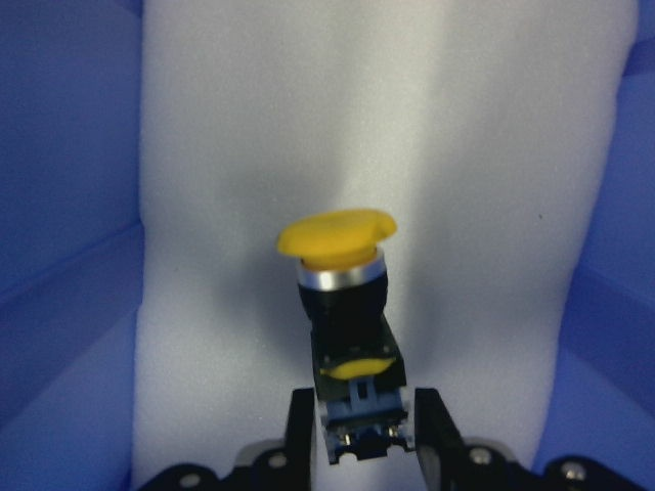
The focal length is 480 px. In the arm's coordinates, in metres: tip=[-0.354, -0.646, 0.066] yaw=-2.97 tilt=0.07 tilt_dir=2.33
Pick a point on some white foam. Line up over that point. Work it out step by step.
White foam: pixel (455, 117)
Going straight down, the gripper lands at: (364, 418)
Error right in the picture ≈ 0.038 m
Error up in the picture ≈ 0.101 m
Picture right, in the arm's axes = (cos(yaw), sin(yaw)) = (cos(-2.97), sin(-2.97)) = (-0.985, -0.171)
Picture up, in the arm's axes = (-sin(yaw), cos(yaw)) = (0.171, -0.985)
Move = error right * picture right + error up * picture up = 0.038 * (-0.985, -0.171) + 0.101 * (0.171, -0.985) = (-0.020, -0.106) m
New position = tip + move = (-0.354, -0.646) + (-0.020, -0.106) = (-0.374, -0.752) m
Length of the move = sqrt((-0.020)^2 + (-0.106)^2) = 0.108 m
Already lined up (within 0.02 m)? 0.108 >= 0.02, so no
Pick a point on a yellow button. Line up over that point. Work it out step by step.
Yellow button: pixel (335, 239)
Going straight down, the gripper lands at: (364, 418)
Error right in the picture ≈ -0.009 m
Error up in the picture ≈ 0.061 m
Picture right, in the arm's axes = (cos(yaw), sin(yaw)) = (cos(-2.97), sin(-2.97)) = (-0.985, -0.171)
Picture up, in the arm's axes = (-sin(yaw), cos(yaw)) = (0.171, -0.985)
Move = error right * picture right + error up * picture up = -0.009 * (-0.985, -0.171) + 0.061 * (0.171, -0.985) = (0.019, -0.059) m
New position = tip + move = (-0.354, -0.646) + (0.019, -0.059) = (-0.335, -0.705) m
Length of the move = sqrt(0.019^2 + (-0.059)^2) = 0.062 m
Already lined up (within 0.02 m)? 0.062 >= 0.02, so no
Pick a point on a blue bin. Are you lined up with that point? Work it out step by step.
Blue bin: pixel (72, 239)
Going straight down, the gripper lands at: (364, 418)
Error right in the picture ≈ -0.083 m
Error up in the picture ≈ 0.065 m
Picture right, in the arm's axes = (cos(yaw), sin(yaw)) = (cos(-2.97), sin(-2.97)) = (-0.985, -0.171)
Picture up, in the arm's axes = (-sin(yaw), cos(yaw)) = (0.171, -0.985)
Move = error right * picture right + error up * picture up = -0.083 * (-0.985, -0.171) + 0.065 * (0.171, -0.985) = (0.093, -0.050) m
New position = tip + move = (-0.354, -0.646) + (0.093, -0.050) = (-0.261, -0.696) m
Length of the move = sqrt(0.093^2 + (-0.050)^2) = 0.106 m
Lined up (within 0.02 m)? 0.106 >= 0.02, so no
